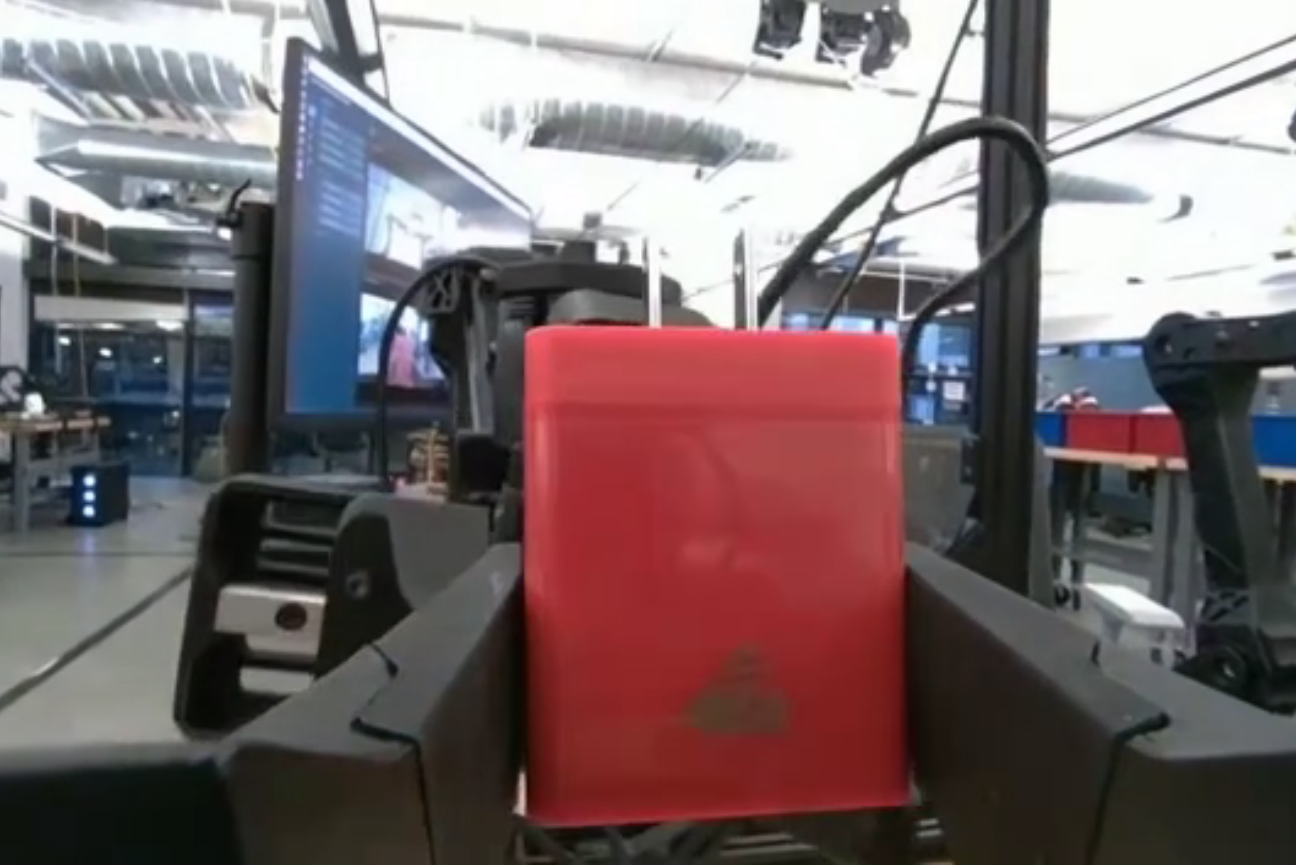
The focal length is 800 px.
Query: How far from the camera would you say the red block located at (716, 510) is? A rough figure will do.
Result: approximately 93 mm
Query: Tell me if the red block located at (716, 510) is wider than 18 mm.
Result: yep
